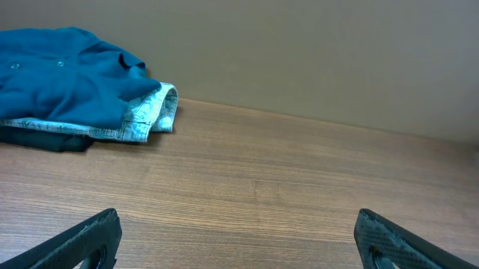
Question: Along the approach direction, how far is the blue garment located at (67, 83) past the fingertips (centimetres)?
Answer: 31.1

Question: need to line the fingers up with the blue garment located at (67, 83), which way, left or right?
Answer: left

